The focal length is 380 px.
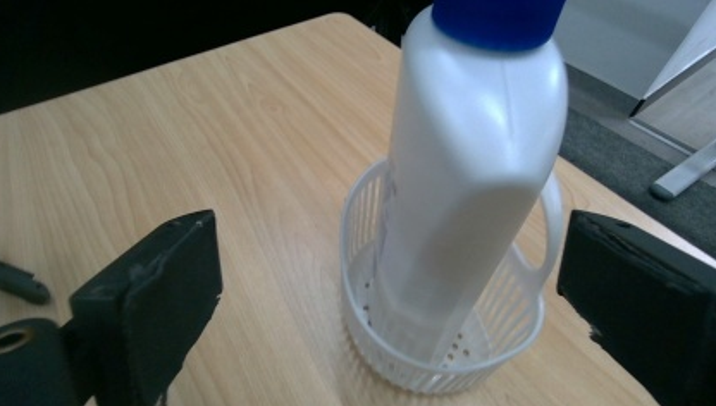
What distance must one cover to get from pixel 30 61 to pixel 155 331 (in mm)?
1190

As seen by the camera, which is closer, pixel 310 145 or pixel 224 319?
pixel 224 319

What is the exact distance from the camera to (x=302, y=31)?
0.537 meters

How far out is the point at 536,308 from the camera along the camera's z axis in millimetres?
180

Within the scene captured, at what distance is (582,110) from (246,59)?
53.50 inches

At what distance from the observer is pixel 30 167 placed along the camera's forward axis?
1.198 feet

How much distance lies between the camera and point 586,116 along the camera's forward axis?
138.5 cm

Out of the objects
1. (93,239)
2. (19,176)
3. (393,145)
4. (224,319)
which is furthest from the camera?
(19,176)

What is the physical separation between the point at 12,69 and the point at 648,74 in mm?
1879

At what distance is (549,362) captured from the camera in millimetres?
254

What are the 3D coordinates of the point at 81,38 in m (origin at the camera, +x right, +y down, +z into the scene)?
(-0.689, -0.410, 0.921)

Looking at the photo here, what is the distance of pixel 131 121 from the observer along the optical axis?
41.1 cm

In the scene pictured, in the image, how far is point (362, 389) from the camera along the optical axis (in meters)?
0.241

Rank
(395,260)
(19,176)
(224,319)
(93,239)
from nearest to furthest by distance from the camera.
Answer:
(395,260) < (224,319) < (93,239) < (19,176)

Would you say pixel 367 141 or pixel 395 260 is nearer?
pixel 395 260

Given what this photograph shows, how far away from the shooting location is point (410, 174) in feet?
0.434

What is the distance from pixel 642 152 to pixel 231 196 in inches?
56.51

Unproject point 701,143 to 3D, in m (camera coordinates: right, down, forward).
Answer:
(1.193, -0.206, 1.298)

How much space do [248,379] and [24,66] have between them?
1086mm

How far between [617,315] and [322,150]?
0.329 meters

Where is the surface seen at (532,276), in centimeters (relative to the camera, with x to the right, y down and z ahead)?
(8.6, 3.6, 18.5)

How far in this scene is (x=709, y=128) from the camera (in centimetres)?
135.0

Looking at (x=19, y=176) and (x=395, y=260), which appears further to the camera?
(x=19, y=176)
